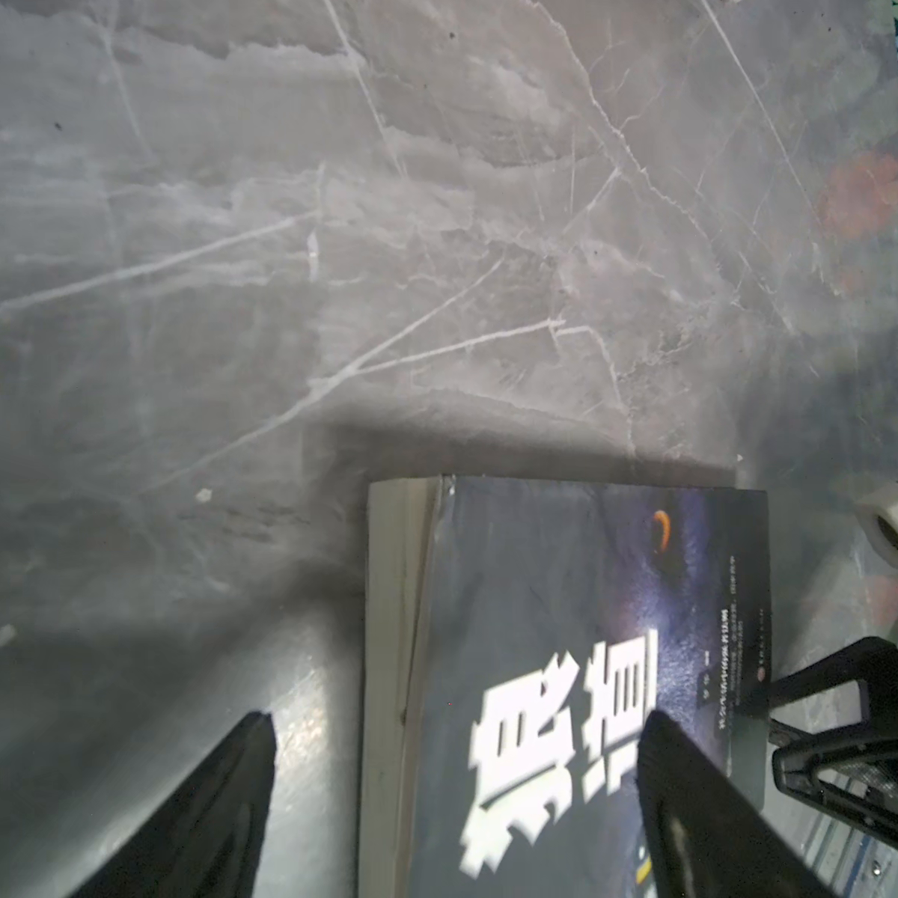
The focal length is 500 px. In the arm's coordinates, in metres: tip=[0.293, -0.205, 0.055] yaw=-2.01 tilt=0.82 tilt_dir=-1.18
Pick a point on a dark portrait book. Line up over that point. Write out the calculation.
Dark portrait book: pixel (566, 606)
Spot straight below the gripper: (407, 715)
Offset right in the image ≈ 0.049 m
Offset up in the image ≈ 0.016 m
Image right, in the arm's axes = (cos(yaw), sin(yaw)) = (cos(-2.01), sin(-2.01)) = (-0.425, -0.905)
Image up, in the arm's axes = (-sin(yaw), cos(yaw)) = (0.905, -0.425)
Move = offset right · image right + offset up · image up = 0.049 · (-0.425, -0.905) + 0.016 · (0.905, -0.425) = (-0.006, -0.051) m
Goal = tip + move = (0.293, -0.205) + (-0.006, -0.051) = (0.287, -0.256) m
Length of the move = √((-0.006)² + (-0.051)²) = 0.051 m
Lined up before moving (within 0.02 m)? 0.051 ≥ 0.02, so no
